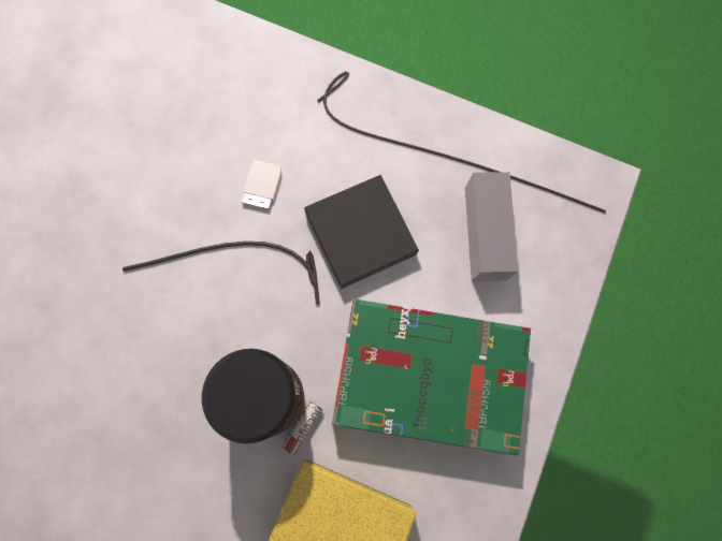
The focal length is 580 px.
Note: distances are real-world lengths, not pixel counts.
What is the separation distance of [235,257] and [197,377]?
0.125 metres

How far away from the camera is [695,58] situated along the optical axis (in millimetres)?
1468

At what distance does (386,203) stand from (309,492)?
0.935ft

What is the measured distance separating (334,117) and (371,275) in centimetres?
18.0

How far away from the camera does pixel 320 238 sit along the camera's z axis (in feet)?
1.910

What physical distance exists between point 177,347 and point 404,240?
24.8 centimetres

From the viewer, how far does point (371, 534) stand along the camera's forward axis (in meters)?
0.510

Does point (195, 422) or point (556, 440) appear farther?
point (556, 440)

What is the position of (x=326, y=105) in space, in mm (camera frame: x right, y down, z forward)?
(-38, -180, 634)

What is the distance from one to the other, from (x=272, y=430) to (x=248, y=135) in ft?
1.067

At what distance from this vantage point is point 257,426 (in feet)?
1.487

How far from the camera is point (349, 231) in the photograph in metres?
0.585

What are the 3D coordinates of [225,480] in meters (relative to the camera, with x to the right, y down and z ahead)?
(-0.128, 0.197, 0.547)

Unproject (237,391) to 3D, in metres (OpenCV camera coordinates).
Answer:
(-0.097, 0.095, 0.459)

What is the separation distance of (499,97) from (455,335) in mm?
1035

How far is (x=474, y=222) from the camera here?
22.80 inches

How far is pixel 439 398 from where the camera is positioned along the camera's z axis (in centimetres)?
53.5

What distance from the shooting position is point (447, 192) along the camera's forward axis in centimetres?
61.9

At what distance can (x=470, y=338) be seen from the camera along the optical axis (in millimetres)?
548
